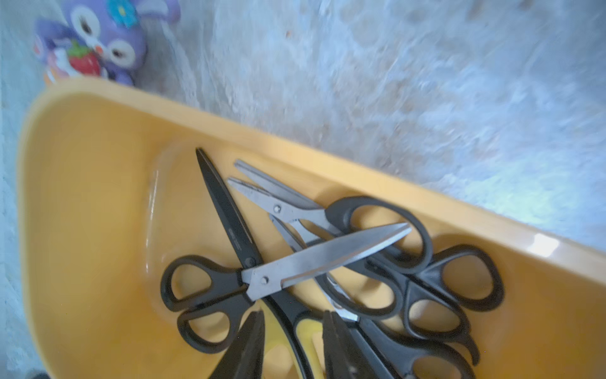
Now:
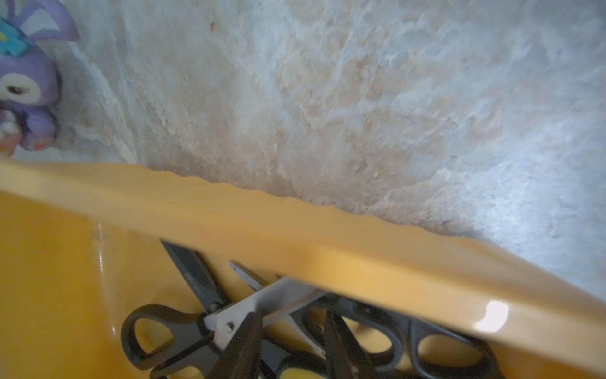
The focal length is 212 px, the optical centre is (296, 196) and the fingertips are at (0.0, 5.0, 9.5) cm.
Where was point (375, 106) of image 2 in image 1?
[405, 118]
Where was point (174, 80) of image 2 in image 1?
[247, 69]
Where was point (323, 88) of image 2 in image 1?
[367, 97]
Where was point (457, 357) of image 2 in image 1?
[440, 323]
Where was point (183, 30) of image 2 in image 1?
[263, 32]
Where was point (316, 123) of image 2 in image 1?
[356, 123]
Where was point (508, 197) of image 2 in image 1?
[495, 203]
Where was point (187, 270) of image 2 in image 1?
[230, 226]
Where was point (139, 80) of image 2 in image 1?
[217, 63]
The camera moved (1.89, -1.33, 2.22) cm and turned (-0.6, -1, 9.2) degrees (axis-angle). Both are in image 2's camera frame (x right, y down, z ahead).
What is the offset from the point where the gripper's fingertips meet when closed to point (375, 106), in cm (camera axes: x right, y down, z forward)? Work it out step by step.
In image 1: (405, 118)
Lens distortion: small
Corrected for the turn = (405, 118) rotated by (0.6, 1, -9.2) degrees = (396, 98)
Parallax in x = 396 − 375 = 21 px
Pixels from centre = 396 − 296 = 100 px
Depth = (focal length × move right − pixels from centre × move ahead) / parallax = (212 × 1.89 − 100 × 2.22) / 21 = (400.68 − 222) / 21 = 178.68 / 21 = 8.5 cm
Right of the camera ≈ 3.2 cm
Down from the camera ≈ -3.4 cm
From the fingertips = (right, down, depth) − fingertips = (3.2, -3.4, 8.5) − (0.0, 5.0, 9.5) = (3.2, -8.4, -1.0) cm
Is that point where the fingertips would close? no
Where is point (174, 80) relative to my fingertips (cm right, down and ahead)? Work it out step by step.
In image 1: (247, 69)
Lens distortion: small
Corrected for the turn = (247, 69) rotated by (0.6, 1, -9.2) degrees = (231, 76)
Parallax in x = 231 − 174 = 57 px
Pixels from centre = 231 − 296 = -65 px
Depth = (focal length × move right − pixels from centre × move ahead) / parallax = (212 × 1.89 − (-65) × 2.22) / 57 = (400.68 − (-144.3)) / 57 = 544.98 / 57 = 9.6 cm
Right of the camera ≈ -5.5 cm
Down from the camera ≈ -4.9 cm
From the fingertips = (right, down, depth) − fingertips = (-5.5, -4.9, 9.6) − (0.0, 5.0, 9.5) = (-5.5, -9.9, 0.1) cm
Is that point where the fingertips would close? no
